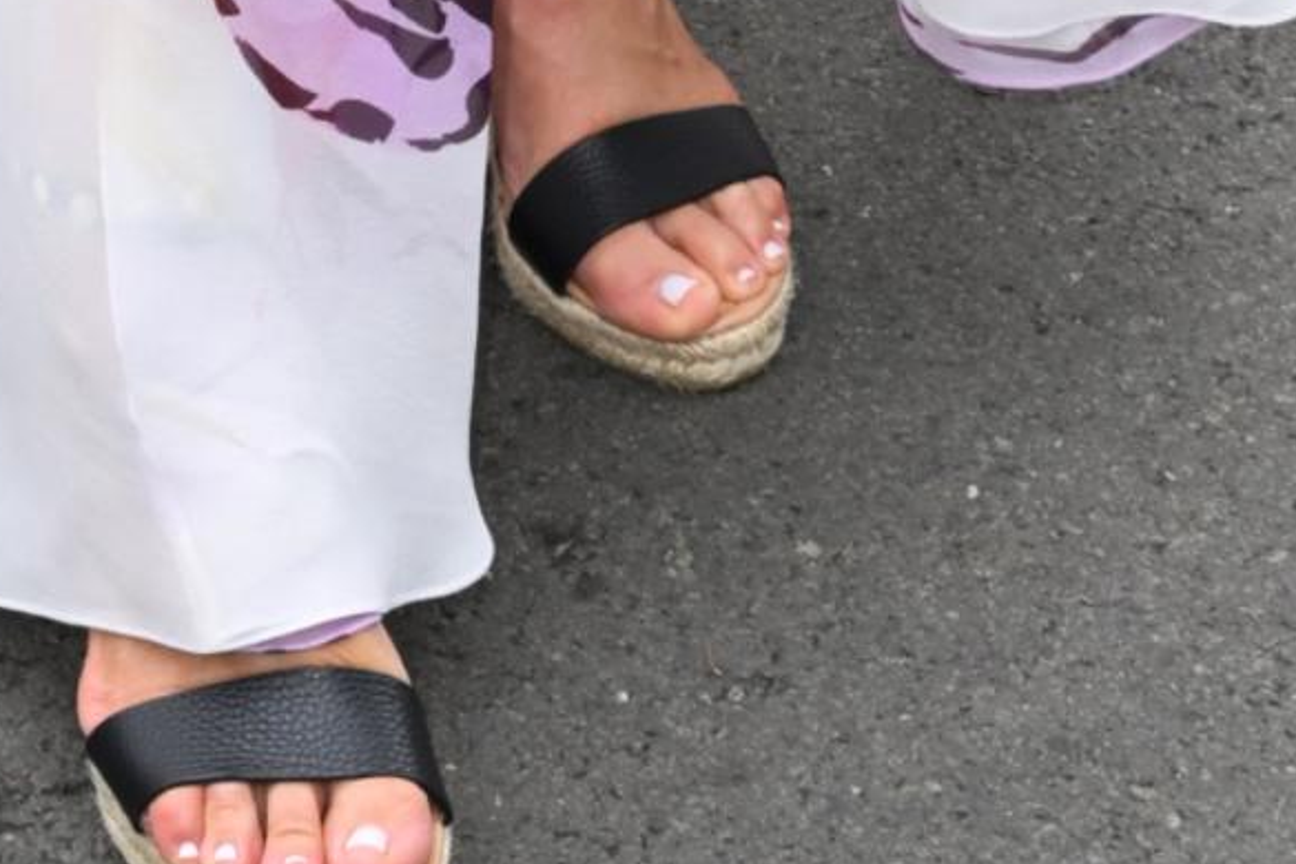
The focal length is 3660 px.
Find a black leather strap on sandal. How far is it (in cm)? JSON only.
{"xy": [271, 734], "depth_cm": 99.1}
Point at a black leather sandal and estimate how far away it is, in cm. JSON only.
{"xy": [278, 752], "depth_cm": 98.9}
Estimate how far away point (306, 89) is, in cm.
90.0
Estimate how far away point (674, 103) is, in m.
1.129
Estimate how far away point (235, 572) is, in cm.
97.7
